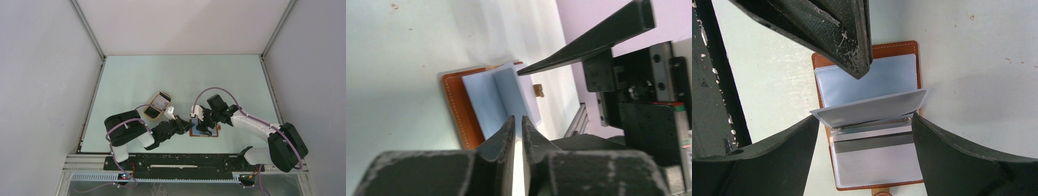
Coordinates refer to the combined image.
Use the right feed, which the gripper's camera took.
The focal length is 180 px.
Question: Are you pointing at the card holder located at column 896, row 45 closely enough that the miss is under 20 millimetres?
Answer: no

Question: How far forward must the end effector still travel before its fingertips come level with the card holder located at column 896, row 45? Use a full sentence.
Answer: Projected onto the approach axis, the distance from the fingertips to the card holder located at column 896, row 45 comes to 2.6 inches.

